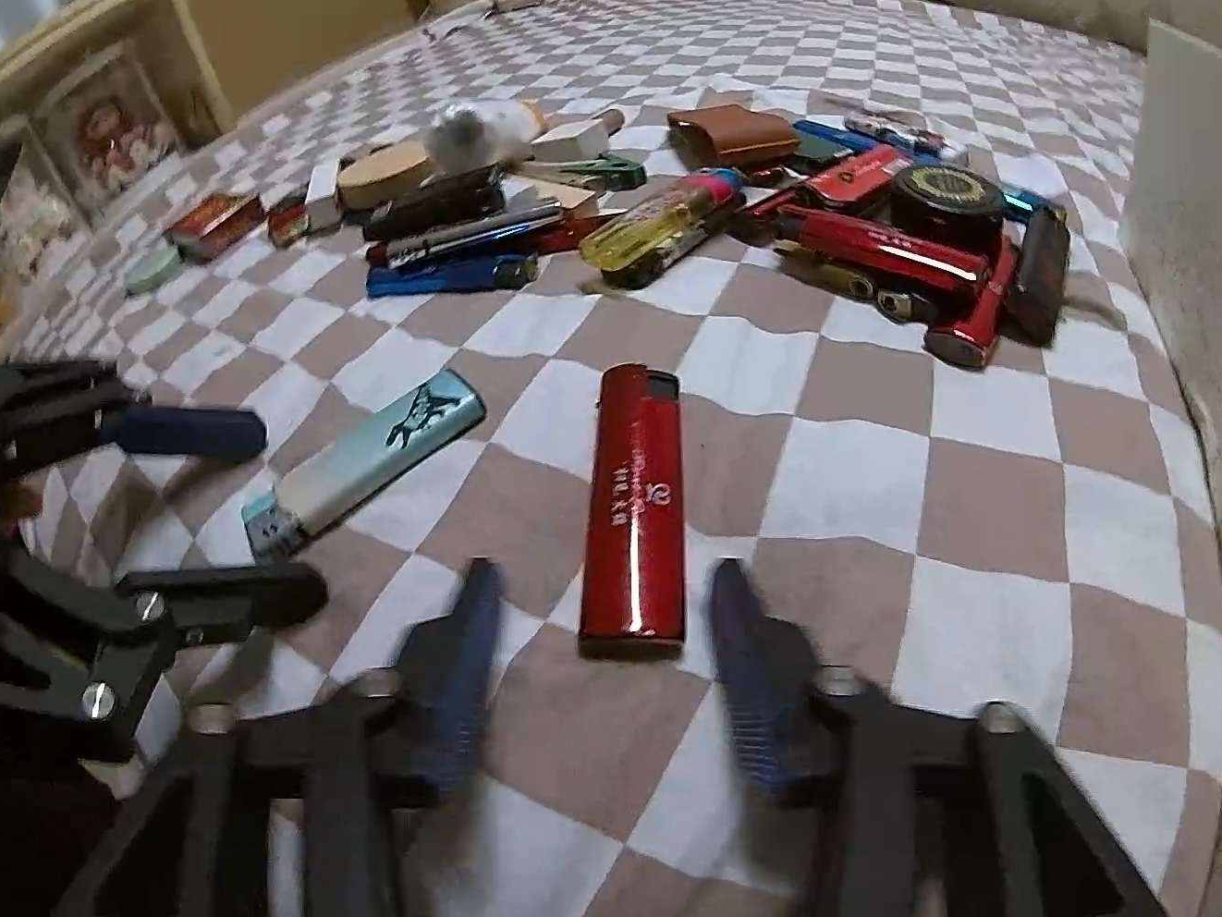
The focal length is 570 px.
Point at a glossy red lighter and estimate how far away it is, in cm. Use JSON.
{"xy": [636, 520], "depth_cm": 12.4}
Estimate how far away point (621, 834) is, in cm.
8.4
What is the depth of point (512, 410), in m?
0.167
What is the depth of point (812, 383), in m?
0.156
